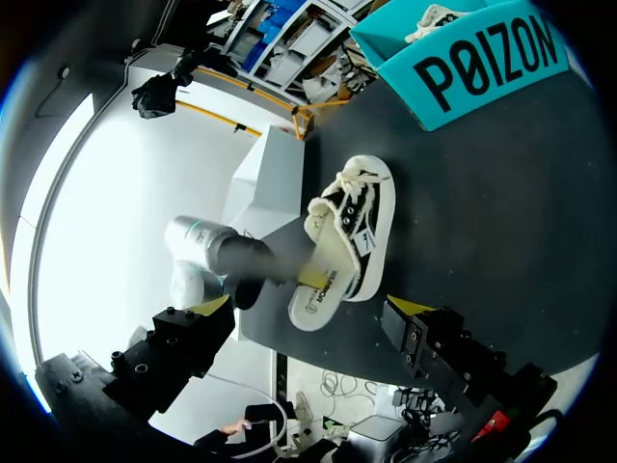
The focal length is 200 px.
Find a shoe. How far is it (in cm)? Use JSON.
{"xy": [348, 224], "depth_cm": 27.4}
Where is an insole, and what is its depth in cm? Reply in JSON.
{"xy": [313, 306], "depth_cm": 26.5}
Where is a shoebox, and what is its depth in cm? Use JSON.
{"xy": [418, 72], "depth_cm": 18.4}
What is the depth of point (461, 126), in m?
0.230
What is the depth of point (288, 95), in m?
2.034
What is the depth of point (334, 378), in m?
1.138
